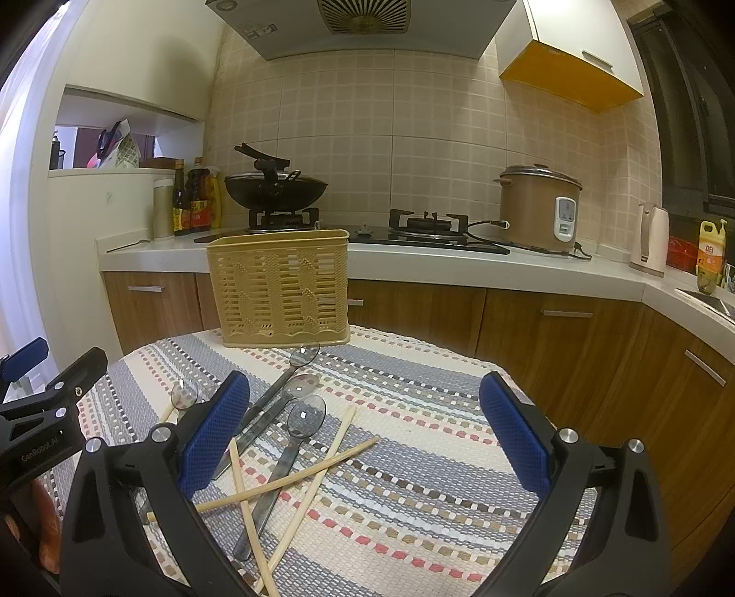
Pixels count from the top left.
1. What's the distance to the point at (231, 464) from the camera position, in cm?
18.4 cm
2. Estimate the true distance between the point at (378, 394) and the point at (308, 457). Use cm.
10.6 cm
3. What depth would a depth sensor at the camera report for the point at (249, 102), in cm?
90.6 cm
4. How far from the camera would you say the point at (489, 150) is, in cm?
90.9 cm
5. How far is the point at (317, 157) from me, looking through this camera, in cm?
97.7 cm
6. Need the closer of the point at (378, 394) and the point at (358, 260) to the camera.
the point at (378, 394)
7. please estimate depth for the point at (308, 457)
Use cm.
20.2 cm
